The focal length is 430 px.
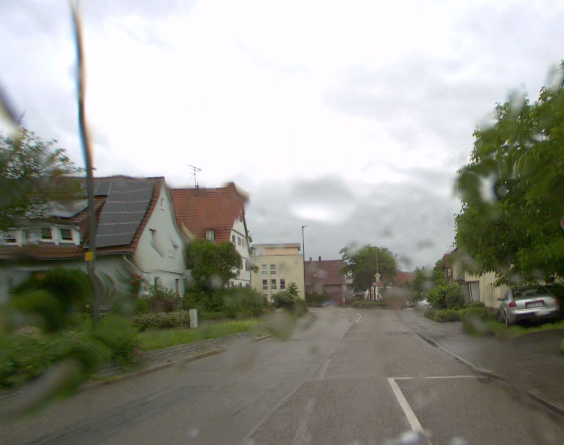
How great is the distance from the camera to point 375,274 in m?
64.8

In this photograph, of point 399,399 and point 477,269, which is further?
point 477,269

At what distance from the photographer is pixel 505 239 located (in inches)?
568

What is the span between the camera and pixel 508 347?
1030 centimetres

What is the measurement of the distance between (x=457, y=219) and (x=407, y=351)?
5.60 meters

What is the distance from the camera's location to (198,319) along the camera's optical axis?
24.9 m

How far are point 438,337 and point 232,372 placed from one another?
27.7 ft

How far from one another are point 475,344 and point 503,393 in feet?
20.7

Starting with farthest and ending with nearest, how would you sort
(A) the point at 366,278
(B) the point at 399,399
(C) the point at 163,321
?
(A) the point at 366,278 > (C) the point at 163,321 > (B) the point at 399,399

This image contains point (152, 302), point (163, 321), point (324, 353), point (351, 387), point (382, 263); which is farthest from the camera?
point (382, 263)

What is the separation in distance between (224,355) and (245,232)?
35.8m

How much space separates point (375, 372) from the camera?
8.47 metres

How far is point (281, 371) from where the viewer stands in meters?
9.25

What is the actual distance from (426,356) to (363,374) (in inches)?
114

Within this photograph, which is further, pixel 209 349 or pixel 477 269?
pixel 477 269

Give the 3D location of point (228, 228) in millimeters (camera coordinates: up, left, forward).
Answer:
(-738, 4640, 42805)

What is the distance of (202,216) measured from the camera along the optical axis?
44.3 m

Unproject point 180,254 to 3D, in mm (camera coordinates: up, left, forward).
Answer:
(-2214, 6303, 30026)

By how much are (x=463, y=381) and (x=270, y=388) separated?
11.5ft

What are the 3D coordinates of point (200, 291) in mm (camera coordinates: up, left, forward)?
(-4552, 5166, 29765)

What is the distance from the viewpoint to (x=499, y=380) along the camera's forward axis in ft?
22.5

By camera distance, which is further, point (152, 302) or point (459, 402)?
point (152, 302)

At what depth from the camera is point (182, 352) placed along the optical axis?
39.0ft
